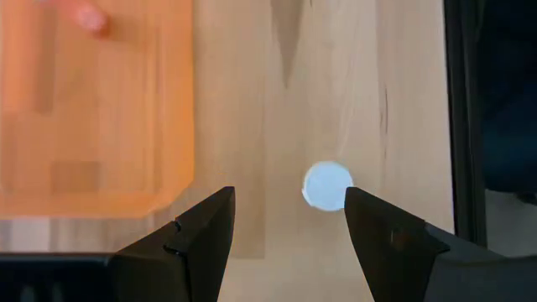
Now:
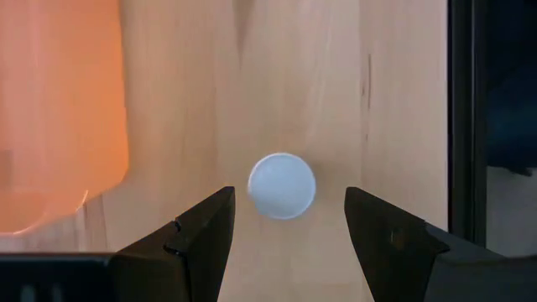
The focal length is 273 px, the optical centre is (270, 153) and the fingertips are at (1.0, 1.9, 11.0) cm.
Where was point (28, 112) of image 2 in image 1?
[116, 132]
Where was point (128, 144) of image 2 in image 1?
[195, 157]
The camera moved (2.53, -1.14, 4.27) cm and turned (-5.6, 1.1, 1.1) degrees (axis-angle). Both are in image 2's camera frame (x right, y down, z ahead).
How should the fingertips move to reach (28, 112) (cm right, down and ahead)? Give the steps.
Same point in image 1: (116, 132)
Lens distortion: small
With the camera's turn undone = (116, 132) rotated by (5.6, -1.1, -1.1) degrees = (106, 108)
Shift in x = 106 - 28 = 78 px
Pixels from centre = 106 - 270 = -164 px
Depth = (focal length × move right - pixels from centre × move ahead) / shift = (273 × 2.53 - (-164) × 4.27) / 78 = (690.69 - (-700.28)) / 78 = 1390.97 / 78 = 17.8 cm
Right of the camera ≈ -16.1 cm
Down from the camera ≈ -2.7 cm
Offset = (right, down, depth) - fingertips = (-16.1, -2.7, 17.8) - (1.0, 1.9, 11.0) = (-17.1, -4.6, 6.8) cm
Between the fingers? no
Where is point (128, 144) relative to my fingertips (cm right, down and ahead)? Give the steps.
Same point in image 1: (195, 157)
Lens distortion: small
With the camera's turn undone = (195, 157) rotated by (5.6, -1.1, -1.1) degrees = (189, 132)
Shift in x = 189 - 128 = 61 px
Pixels from centre = 189 - 270 = -81 px
Depth = (focal length × move right - pixels from centre × move ahead) / shift = (273 × 2.53 - (-81) × 4.27) / 61 = (690.69 - (-345.87)) / 61 = 1036.56 / 61 = 17.0 cm
Right of the camera = (x - centre x) × depth / focal length = (128 - 270) × 17.0 / 273 = -8.8 cm
Down from the camera = (y - centre y) × depth / focal length = (144 - 153) × 17.0 / 273 = -0.6 cm
Offset = (right, down, depth) - fingertips = (-8.8, -0.6, 17.0) - (1.0, 1.9, 11.0) = (-9.8, -2.5, 6.0) cm
Between the fingers? no
